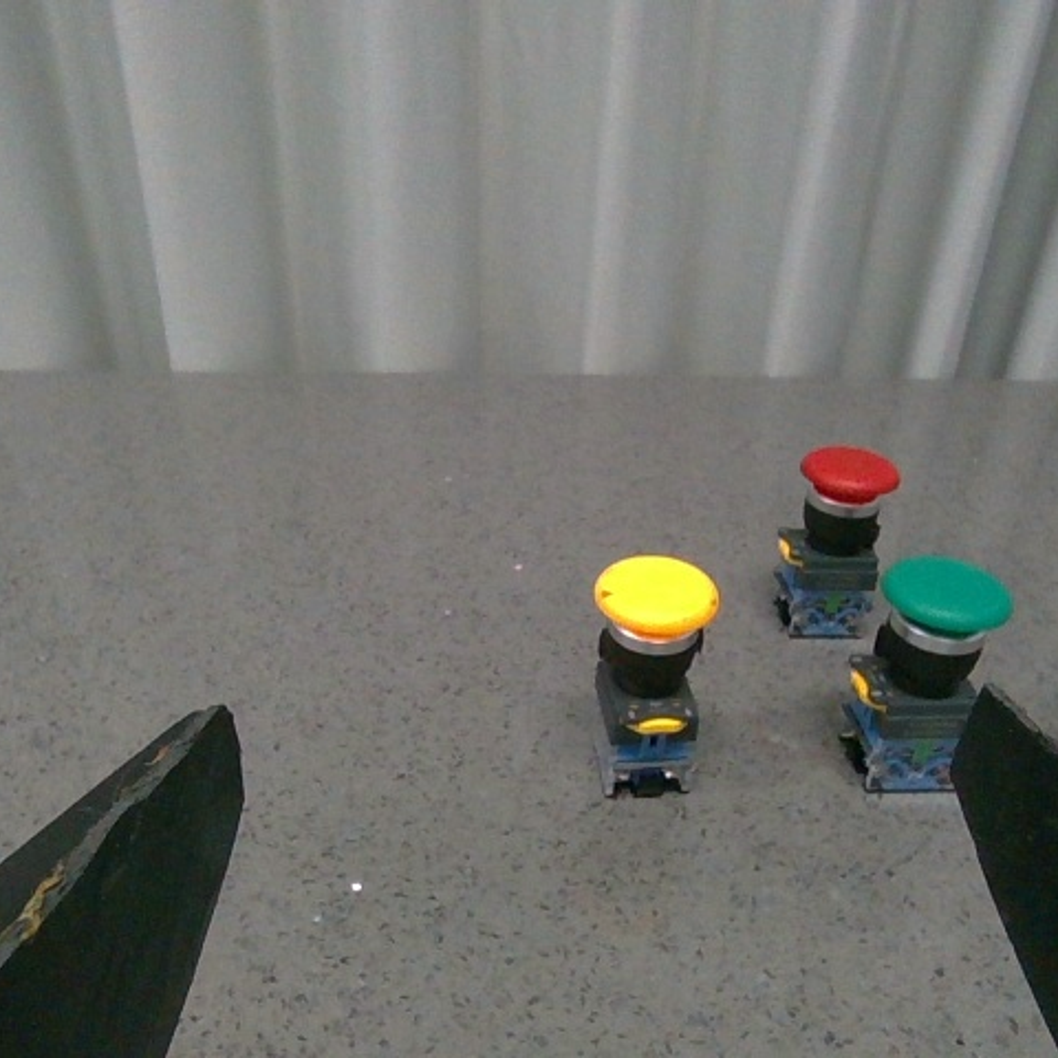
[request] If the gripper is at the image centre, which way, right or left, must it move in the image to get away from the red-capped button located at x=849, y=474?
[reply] Left.
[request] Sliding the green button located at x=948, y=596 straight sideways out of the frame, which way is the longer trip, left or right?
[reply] Left.
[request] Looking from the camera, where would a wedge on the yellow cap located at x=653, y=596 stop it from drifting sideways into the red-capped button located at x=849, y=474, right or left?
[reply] Right.
